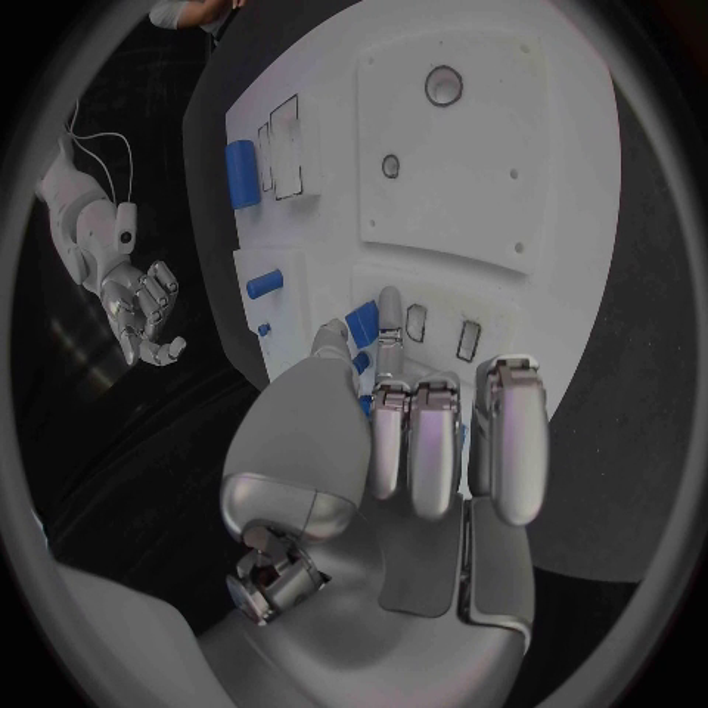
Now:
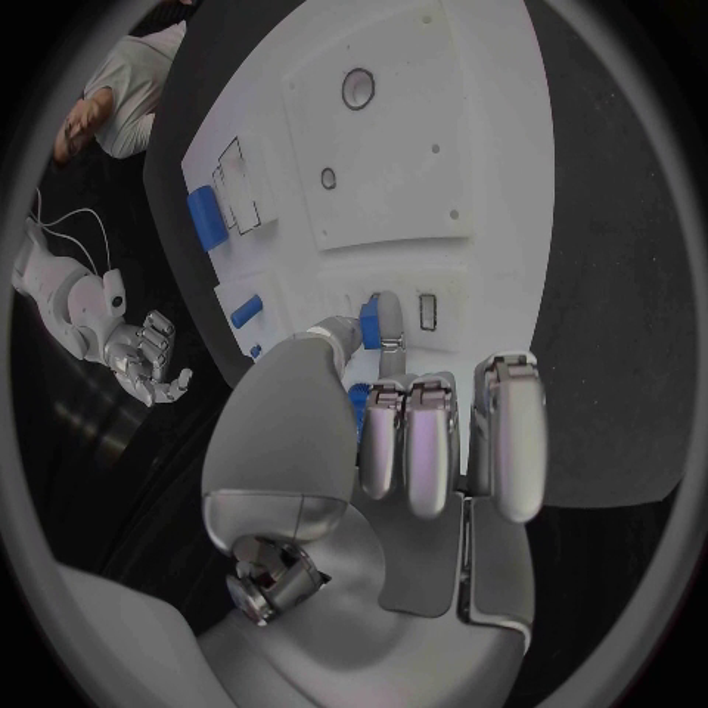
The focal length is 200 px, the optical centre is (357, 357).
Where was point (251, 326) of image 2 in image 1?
[265, 302]
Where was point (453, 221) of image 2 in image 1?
[516, 255]
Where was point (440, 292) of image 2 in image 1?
[486, 324]
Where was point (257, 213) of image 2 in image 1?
[301, 180]
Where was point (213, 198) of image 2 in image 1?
[253, 155]
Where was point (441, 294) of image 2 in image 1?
[487, 326]
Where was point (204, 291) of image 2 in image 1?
[221, 252]
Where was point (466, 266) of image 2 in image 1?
[517, 305]
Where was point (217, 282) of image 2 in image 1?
[238, 246]
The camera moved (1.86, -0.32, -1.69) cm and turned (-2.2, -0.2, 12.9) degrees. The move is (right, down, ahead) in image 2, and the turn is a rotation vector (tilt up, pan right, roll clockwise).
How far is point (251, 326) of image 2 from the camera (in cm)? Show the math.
In image 1: (265, 302)
Lens distortion: too large to triangulate
Depth by eye ~ 24.7 cm
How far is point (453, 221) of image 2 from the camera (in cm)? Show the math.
In image 1: (516, 255)
Lens distortion: too large to triangulate
Depth by eye ~ 9.6 cm
